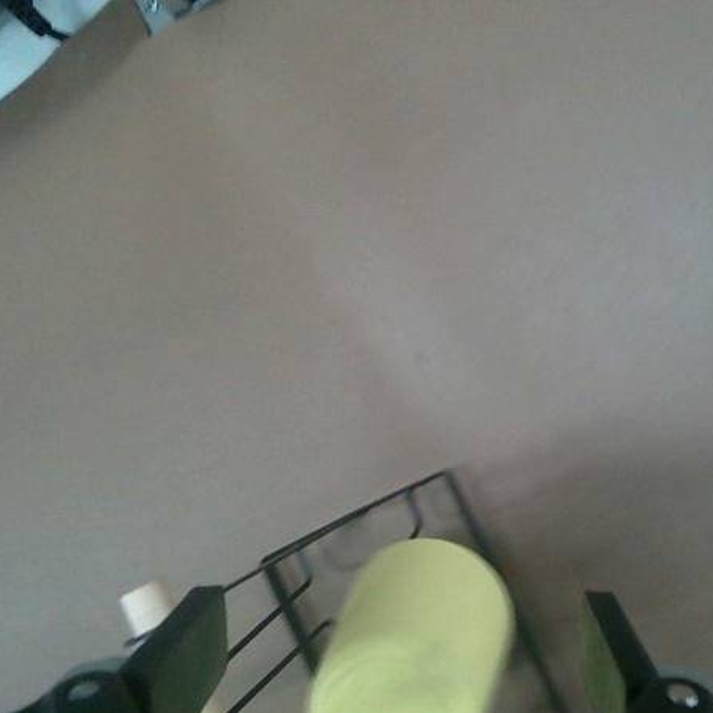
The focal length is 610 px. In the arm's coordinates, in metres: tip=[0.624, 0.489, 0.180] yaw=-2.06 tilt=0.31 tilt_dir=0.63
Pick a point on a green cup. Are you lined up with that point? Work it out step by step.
Green cup: at (411, 663)
Going straight down, the gripper lands at: (518, 494)
Offset right in the picture ≈ -0.007 m
Offset up in the picture ≈ -0.025 m
Picture right, in the arm's axes = (cos(yaw), sin(yaw)) = (cos(-2.06), sin(-2.06)) = (-0.470, -0.883)
Picture up, in the arm's axes = (-sin(yaw), cos(yaw)) = (0.883, -0.470)
Move = offset right × picture right + offset up × picture up = -0.007 × (-0.470, -0.883) + (-0.025) × (0.883, -0.470) = (-0.019, 0.018) m
Target = tip + move = (0.624, 0.489) + (-0.019, 0.018) = (0.605, 0.507) m
Length of the move = √((-0.019)² + 0.018²) = 0.026 m
Lined up (within 0.02 m)? 0.026 ≥ 0.02, so no
